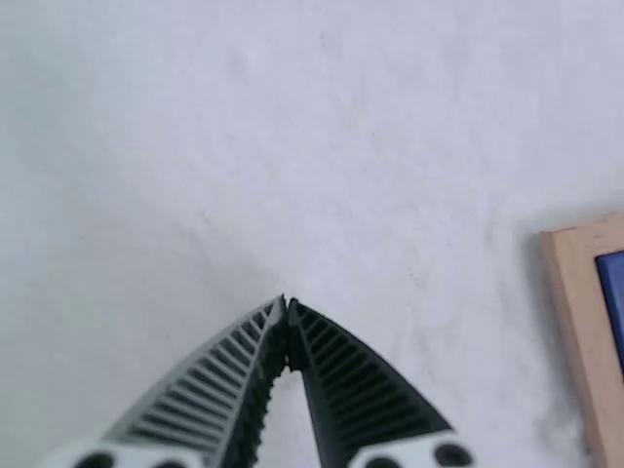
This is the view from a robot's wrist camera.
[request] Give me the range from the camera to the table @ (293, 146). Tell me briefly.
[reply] Roughly 12.8 centimetres.
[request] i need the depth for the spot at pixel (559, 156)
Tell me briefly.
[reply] Somewhere near 12.3 centimetres.
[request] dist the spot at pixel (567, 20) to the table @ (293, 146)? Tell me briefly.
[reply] Roughly 8.1 centimetres in a straight line.
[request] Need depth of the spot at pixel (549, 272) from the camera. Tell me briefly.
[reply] 12.2 centimetres or so.
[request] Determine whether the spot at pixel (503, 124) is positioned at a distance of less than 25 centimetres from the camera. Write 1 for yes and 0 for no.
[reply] 1
